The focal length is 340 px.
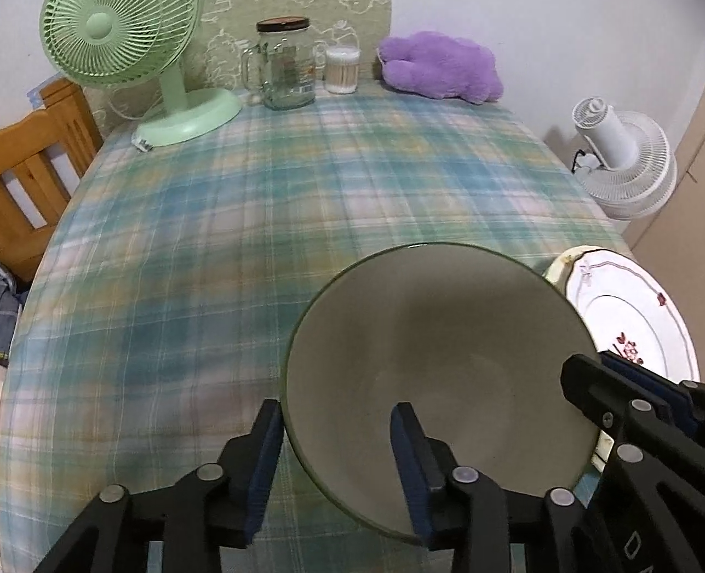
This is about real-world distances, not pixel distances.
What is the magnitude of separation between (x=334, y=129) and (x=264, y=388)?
1.117 ft

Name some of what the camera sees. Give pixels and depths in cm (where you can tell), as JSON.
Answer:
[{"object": "large grey-green glass bowl", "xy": [441, 372]}, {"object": "plaid tablecloth", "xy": [276, 224], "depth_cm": 29.3}, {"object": "purple plush", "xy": [441, 74], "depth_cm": 46.6}, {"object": "green desk fan", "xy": [123, 44]}, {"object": "cotton-swab tub", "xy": [343, 68], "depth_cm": 45.2}, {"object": "glass mug jar", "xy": [285, 68]}]

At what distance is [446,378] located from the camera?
15.4 cm

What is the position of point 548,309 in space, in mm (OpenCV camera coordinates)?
(88, 8, 133)

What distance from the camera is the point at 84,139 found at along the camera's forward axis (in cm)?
43.4

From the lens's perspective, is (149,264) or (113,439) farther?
(149,264)

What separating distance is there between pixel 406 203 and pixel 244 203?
15.7 centimetres

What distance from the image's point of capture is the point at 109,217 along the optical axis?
0.983ft

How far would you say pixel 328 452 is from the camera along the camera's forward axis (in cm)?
11.2

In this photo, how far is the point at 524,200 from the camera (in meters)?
0.35

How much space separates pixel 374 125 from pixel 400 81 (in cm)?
14.6

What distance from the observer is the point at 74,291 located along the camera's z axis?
0.24m

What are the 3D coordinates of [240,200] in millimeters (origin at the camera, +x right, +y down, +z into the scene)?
(-109, -87, 313)

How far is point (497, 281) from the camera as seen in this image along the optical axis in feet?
0.49

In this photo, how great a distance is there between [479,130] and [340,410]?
46.7cm

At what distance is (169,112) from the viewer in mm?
404

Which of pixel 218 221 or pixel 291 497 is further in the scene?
pixel 218 221

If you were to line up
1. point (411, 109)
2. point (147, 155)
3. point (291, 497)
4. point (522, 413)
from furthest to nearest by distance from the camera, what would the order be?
point (411, 109)
point (147, 155)
point (291, 497)
point (522, 413)
